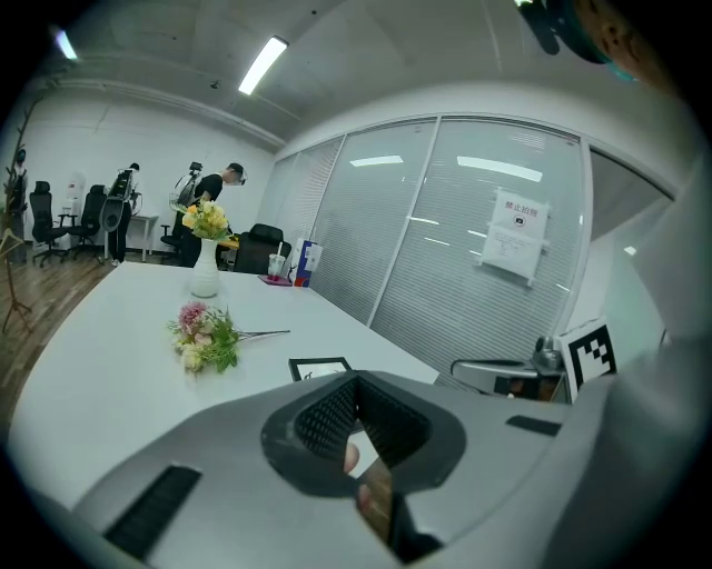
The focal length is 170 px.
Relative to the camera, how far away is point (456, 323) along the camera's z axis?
0.875 m

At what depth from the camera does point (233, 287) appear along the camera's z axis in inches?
25.17

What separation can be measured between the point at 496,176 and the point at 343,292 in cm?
141.8

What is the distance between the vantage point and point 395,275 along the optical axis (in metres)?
1.142

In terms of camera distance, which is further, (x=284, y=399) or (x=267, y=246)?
(x=267, y=246)

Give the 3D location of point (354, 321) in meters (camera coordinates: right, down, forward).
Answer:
(-0.003, 0.166, 0.740)

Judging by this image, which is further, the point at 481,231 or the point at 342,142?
the point at 342,142

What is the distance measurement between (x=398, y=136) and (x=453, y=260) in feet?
4.052

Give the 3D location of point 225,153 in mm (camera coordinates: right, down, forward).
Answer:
(-2567, -2608, 2295)

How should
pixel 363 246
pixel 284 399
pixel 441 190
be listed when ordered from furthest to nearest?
pixel 363 246 > pixel 441 190 > pixel 284 399

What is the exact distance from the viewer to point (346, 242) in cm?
147.1

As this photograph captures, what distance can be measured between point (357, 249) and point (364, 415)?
1.344m

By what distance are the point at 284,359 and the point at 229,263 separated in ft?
12.396

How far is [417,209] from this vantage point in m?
1.060

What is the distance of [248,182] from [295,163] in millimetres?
1347

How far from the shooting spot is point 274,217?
8.441ft

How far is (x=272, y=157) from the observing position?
117.69 inches

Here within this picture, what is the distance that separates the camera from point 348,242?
4.755 ft

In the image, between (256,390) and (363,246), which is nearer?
(256,390)

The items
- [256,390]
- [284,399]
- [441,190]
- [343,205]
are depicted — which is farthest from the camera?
[343,205]

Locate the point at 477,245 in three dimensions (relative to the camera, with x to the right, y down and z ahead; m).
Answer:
(0.706, -0.231, 0.822)

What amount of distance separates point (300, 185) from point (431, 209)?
1927mm

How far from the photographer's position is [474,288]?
2.716 ft
